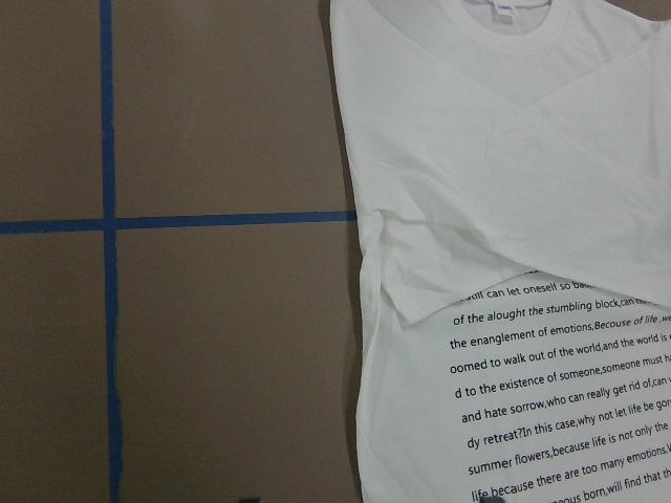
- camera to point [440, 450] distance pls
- ~0.440 meters
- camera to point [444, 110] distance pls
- ~0.531 meters
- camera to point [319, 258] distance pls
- ~0.453 meters
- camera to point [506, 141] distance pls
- ~0.543 meters
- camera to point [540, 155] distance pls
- ~0.551 meters
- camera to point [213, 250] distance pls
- ~0.428 meters
